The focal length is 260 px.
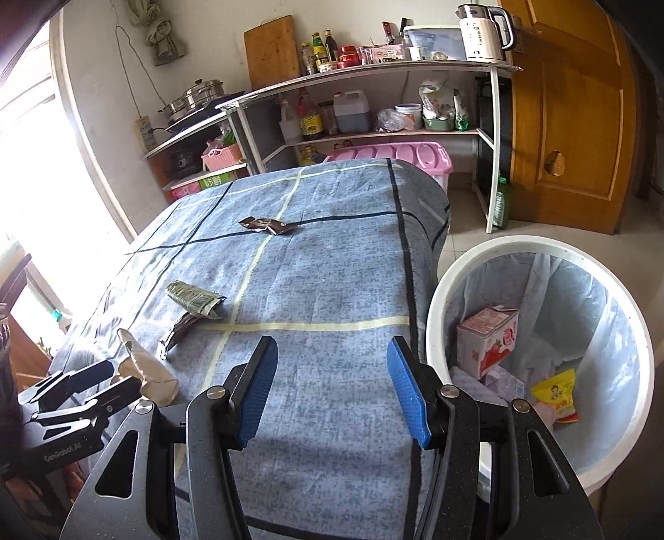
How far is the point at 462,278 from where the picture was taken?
0.204m

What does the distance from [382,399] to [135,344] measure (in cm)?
20.0

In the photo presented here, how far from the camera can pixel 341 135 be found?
112.2cm

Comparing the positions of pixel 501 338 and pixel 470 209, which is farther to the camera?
pixel 470 209

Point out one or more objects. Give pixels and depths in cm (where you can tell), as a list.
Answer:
- bag [145,370]: 14.8 cm
- pink storage box [399,156]
- pink carton [488,341]: 19.8 cm
- wooden door [569,116]
- yellow packet [556,395]
- white trash bin [540,345]: 25.0 cm

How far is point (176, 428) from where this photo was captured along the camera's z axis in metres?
0.060

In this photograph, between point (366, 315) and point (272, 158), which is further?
point (272, 158)

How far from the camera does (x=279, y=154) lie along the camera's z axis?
1196mm

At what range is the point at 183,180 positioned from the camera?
1.217 m

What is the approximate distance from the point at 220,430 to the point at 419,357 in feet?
0.453

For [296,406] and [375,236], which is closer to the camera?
[296,406]

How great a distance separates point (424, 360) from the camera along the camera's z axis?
161 mm

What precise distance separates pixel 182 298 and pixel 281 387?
0.468 feet

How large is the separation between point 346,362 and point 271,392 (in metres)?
0.057

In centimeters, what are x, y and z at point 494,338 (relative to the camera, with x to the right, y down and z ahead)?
(15.6, 5.6, 20.3)

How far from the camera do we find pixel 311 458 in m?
0.125

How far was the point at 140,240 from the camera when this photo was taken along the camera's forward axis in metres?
0.459

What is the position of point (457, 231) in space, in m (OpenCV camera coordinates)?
(0.562, -0.210, 1.018)
